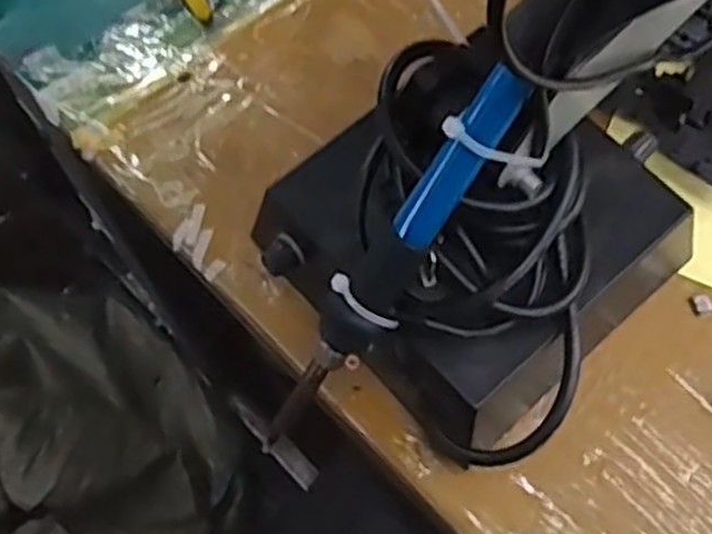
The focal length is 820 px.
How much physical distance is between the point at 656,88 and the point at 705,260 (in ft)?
0.307

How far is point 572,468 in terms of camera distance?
1.076 ft

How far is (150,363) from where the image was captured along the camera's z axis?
903 mm

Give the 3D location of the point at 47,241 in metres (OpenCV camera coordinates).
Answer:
(-0.389, -0.032, 1.061)

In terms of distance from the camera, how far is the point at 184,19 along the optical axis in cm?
42.9

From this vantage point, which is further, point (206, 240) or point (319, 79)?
point (319, 79)

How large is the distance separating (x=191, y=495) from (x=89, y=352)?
20.3cm

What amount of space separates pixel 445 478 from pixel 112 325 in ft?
2.185

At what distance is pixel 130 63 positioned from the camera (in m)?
0.419

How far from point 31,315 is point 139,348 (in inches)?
4.86

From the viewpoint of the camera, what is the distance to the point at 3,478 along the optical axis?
763 millimetres

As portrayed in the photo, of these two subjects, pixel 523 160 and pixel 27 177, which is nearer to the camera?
pixel 523 160

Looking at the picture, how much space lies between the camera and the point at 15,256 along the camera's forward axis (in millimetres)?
1042

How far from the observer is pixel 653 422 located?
33.4cm

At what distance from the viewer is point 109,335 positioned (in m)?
0.905

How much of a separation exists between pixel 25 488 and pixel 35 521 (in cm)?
3.1

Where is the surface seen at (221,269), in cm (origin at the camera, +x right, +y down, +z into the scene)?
(-6.0, 0.1, 37.1)

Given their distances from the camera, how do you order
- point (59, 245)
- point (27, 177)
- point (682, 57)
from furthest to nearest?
point (59, 245), point (27, 177), point (682, 57)

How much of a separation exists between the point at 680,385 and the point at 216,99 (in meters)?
0.254

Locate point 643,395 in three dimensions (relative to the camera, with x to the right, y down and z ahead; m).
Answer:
(0.122, 0.054, 0.338)

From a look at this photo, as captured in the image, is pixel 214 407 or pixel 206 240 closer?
pixel 206 240

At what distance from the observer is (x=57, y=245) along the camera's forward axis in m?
1.074

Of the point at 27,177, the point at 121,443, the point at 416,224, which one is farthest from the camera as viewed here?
the point at 27,177
